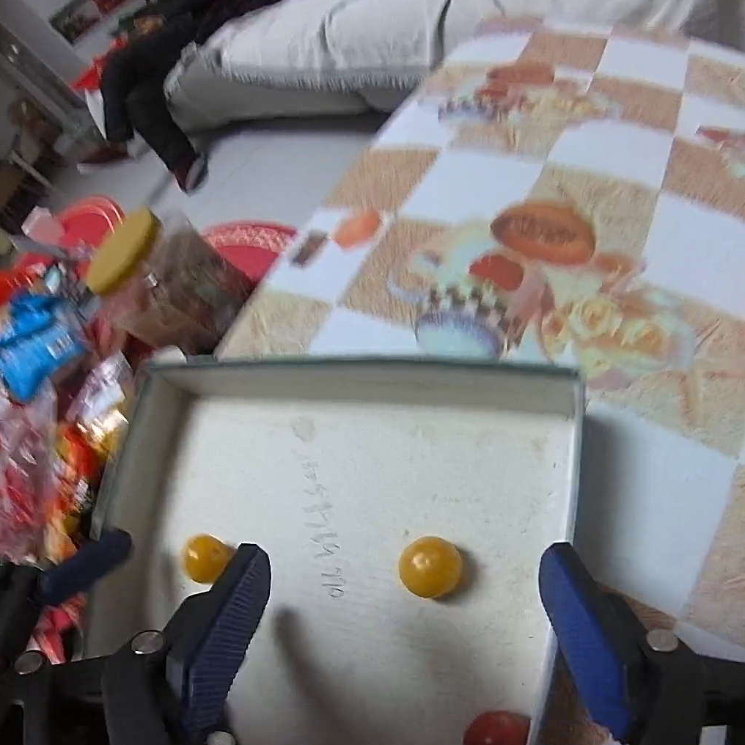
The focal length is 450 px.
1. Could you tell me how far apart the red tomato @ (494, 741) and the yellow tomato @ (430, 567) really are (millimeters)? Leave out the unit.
63
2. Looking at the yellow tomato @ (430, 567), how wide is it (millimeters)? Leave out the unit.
23
